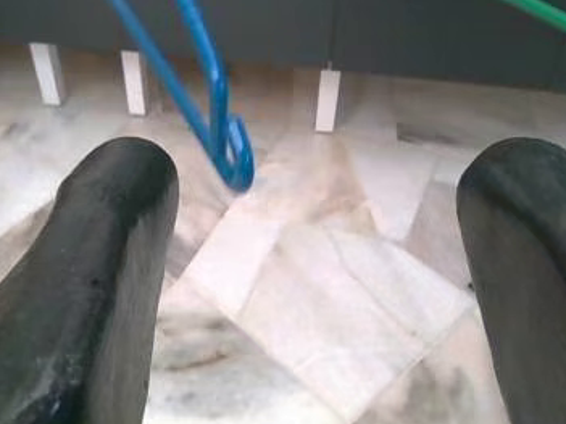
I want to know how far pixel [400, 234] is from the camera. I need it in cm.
Approximately 108.4 cm.
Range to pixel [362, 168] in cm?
Estimated at 119.3 cm.
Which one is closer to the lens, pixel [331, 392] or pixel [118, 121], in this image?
I'd say pixel [331, 392].
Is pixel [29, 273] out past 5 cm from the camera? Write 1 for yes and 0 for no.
1
